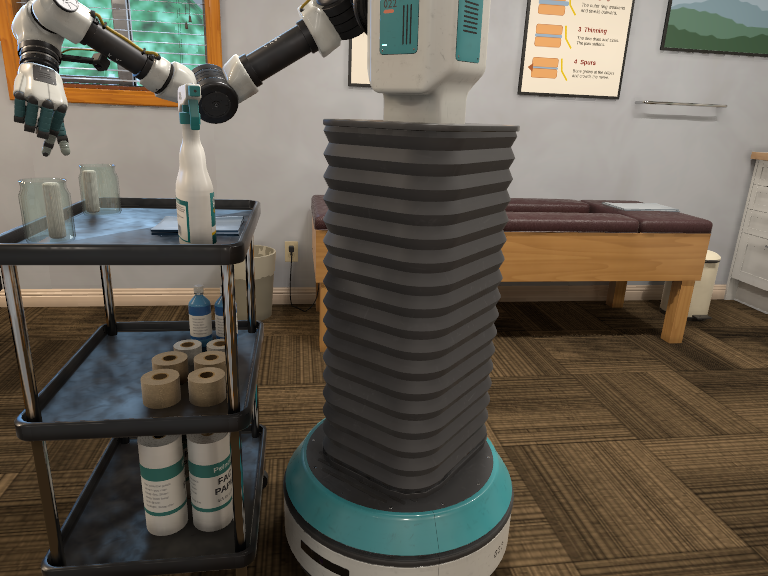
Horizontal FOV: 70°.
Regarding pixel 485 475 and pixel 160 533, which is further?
pixel 485 475

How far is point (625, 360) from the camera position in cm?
252.8

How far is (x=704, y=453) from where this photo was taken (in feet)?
6.014

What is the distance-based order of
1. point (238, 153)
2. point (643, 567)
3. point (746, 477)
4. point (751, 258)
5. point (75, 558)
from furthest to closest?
point (751, 258), point (238, 153), point (746, 477), point (643, 567), point (75, 558)

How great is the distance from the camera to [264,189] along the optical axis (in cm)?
288.0

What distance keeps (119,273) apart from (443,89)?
2406 millimetres

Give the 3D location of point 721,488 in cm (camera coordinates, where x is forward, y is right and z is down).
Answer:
(165.9, 101.6, 60.4)

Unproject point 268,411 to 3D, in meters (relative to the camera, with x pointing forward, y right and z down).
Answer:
(1.976, -0.414, 0.443)

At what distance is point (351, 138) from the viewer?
1041 millimetres

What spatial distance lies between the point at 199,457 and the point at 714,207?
3317mm

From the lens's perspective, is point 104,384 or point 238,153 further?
point 238,153

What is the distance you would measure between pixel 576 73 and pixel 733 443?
197.2 cm

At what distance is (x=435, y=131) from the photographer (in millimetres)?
956

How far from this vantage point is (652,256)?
101.30 inches

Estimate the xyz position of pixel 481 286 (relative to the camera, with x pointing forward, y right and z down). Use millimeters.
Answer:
(1179, 209, -3)

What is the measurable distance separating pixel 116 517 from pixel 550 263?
196.8 cm

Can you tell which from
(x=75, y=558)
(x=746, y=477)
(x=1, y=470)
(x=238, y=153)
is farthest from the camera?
(x=238, y=153)

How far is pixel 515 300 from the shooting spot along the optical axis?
327.9 centimetres

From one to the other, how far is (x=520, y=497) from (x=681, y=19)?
8.859 ft

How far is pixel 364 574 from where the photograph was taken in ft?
3.721

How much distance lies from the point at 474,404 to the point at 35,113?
1.049 meters

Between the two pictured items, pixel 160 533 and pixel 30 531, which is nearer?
pixel 160 533

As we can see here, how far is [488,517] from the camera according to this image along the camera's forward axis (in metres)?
1.198
